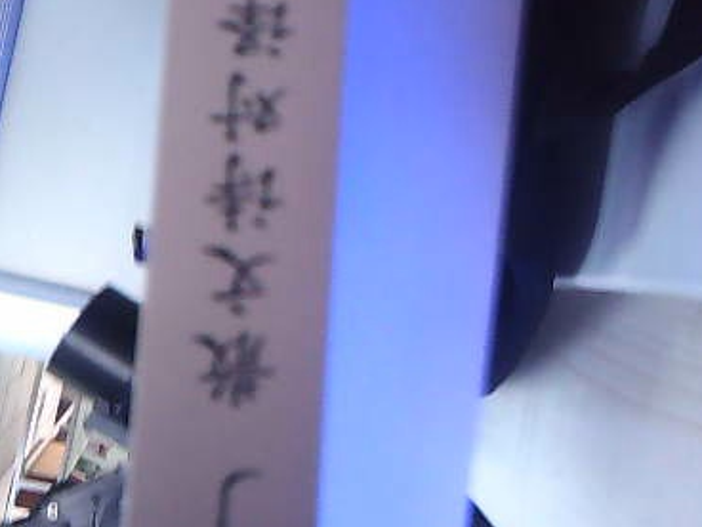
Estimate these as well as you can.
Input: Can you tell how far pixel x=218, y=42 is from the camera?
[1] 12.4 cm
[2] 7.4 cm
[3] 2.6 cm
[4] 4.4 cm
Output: 2
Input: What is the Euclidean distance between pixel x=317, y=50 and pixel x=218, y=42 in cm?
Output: 0.9 cm
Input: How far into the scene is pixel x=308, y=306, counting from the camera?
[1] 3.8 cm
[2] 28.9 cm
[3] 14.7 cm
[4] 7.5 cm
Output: 4
